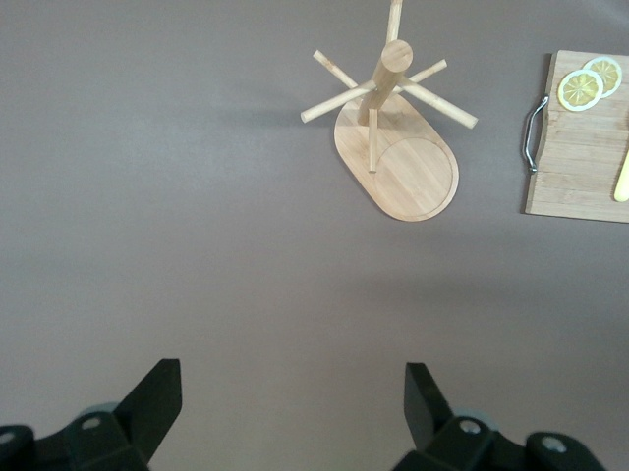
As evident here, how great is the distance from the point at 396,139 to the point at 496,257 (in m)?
0.247

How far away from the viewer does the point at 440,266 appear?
0.609 meters

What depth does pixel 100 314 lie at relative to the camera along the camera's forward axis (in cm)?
62.7

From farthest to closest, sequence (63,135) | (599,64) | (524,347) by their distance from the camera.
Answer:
(524,347), (63,135), (599,64)

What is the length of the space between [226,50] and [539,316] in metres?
0.647

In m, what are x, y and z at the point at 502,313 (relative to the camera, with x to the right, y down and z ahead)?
(0.302, 0.121, 0.619)

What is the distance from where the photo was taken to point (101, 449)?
0.300 ft

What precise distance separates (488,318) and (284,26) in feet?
1.828

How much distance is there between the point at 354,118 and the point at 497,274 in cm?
33.6

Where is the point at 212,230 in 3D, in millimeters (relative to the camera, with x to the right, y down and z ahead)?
(-166, -15, 604)

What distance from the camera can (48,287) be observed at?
0.621 metres

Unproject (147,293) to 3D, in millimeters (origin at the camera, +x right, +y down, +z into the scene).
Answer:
(-277, 89, 621)

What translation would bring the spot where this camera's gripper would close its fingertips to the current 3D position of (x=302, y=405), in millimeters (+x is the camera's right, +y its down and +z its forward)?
(-16, 221, 481)

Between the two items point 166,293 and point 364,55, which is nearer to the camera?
point 364,55

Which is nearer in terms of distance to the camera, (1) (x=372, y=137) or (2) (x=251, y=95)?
(1) (x=372, y=137)

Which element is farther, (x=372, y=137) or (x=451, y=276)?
(x=451, y=276)

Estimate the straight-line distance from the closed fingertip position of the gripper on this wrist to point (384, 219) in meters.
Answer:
0.460

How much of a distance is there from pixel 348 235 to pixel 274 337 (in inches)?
8.18

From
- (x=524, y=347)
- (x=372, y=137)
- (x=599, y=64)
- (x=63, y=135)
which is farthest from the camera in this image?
(x=524, y=347)

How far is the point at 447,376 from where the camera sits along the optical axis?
63.5cm

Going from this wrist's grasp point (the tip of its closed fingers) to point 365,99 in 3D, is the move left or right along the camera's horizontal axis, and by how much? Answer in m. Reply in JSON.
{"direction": "right", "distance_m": 0.067}

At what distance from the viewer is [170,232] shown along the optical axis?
60.6cm

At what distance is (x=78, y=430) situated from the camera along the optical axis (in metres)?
0.102

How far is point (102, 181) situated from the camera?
595 mm

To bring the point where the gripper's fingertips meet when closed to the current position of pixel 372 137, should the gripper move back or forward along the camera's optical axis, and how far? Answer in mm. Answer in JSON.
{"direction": "forward", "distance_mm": 278}

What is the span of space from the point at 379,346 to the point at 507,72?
0.470 meters

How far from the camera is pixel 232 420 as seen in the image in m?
0.651
